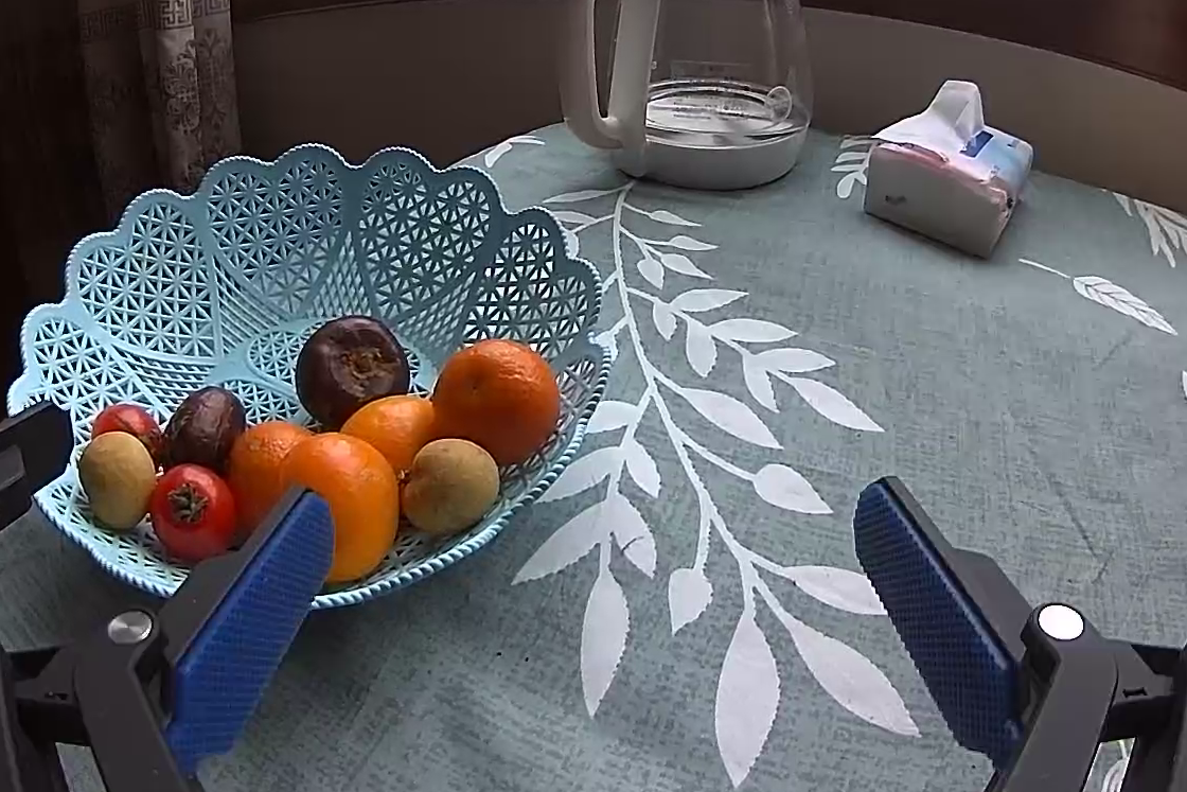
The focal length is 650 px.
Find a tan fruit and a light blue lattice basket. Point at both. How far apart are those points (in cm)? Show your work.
Tan fruit: at (449, 489), depth ≈ 16.8 cm
Light blue lattice basket: at (208, 287), depth ≈ 25.4 cm
Difference in the image plane ≈ 14.4 cm
Depth difference = 25.4 − 16.8 = 8.6 cm
Straight-line distance = √(difference in the image plane² + depth difference²) = √(14.4² + 8.6²) = 16.8 cm
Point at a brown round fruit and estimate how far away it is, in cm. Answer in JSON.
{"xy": [349, 364], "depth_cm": 22.1}
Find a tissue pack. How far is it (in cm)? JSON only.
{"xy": [944, 173], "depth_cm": 34.8}
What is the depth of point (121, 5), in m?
0.748
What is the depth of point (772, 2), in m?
0.393
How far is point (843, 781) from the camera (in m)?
0.123
